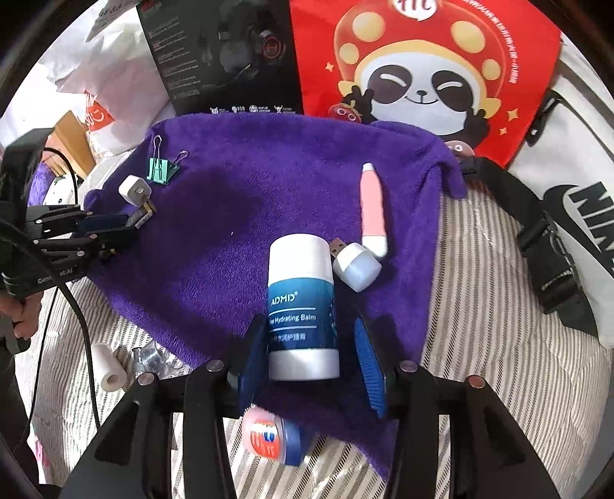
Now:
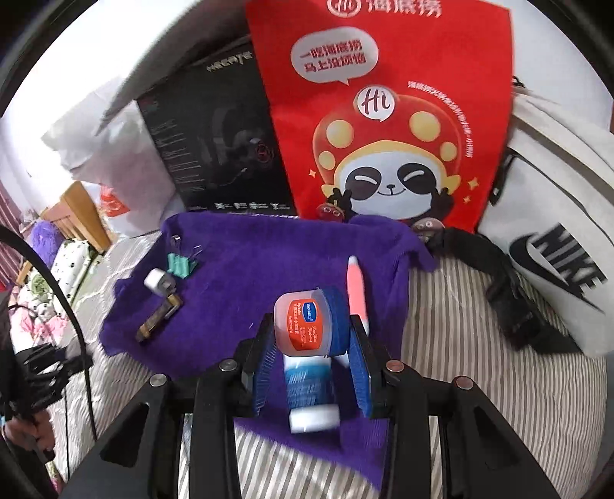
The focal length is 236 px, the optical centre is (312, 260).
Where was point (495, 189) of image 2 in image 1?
[533, 129]
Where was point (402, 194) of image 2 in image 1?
[434, 104]
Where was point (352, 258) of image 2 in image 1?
[368, 165]
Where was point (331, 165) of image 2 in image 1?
[353, 59]
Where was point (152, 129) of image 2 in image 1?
[149, 32]
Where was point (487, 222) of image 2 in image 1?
[520, 164]
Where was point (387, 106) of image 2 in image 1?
[427, 7]
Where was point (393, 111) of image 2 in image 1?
[433, 14]
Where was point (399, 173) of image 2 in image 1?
[433, 79]
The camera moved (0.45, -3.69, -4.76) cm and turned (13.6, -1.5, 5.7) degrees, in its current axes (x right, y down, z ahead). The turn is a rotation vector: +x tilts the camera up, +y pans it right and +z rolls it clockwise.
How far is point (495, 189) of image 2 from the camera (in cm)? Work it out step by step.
Match in image 1: (533, 129)
Lens distortion: too large to triangulate
Depth by eye ≈ 18.7 cm
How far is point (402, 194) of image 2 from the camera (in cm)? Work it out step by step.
Match in image 1: (434, 104)
Lens distortion: too large to triangulate
Depth by eye ≈ 22.6 cm
